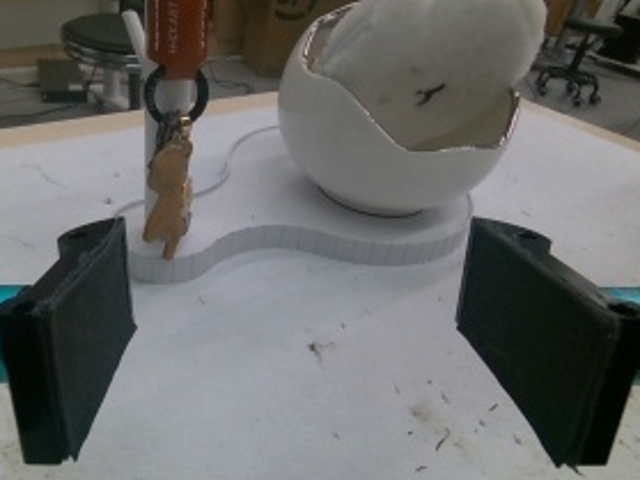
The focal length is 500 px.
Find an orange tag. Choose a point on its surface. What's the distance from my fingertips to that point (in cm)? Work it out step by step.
Where the fingertips would meet: at (297, 273), depth ≈ 11.2 cm
Orange tag: at (168, 42), depth ≈ 20.0 cm
Ahead = object depth - fingertip depth = 20.0 - 11.2 = 8.8 cm
Right of the fingertips ≈ -4.4 cm
Down from the fingertips ≈ -8.8 cm
Straight-line distance = √(ahead² + right² + down²) = √(8.8² + (-4.4)² + (-8.8)²) = 13.2 cm
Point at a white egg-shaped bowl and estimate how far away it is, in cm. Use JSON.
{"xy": [388, 180], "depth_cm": 26.1}
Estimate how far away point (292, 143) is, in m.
0.285
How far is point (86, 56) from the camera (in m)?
1.013
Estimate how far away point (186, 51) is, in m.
0.204
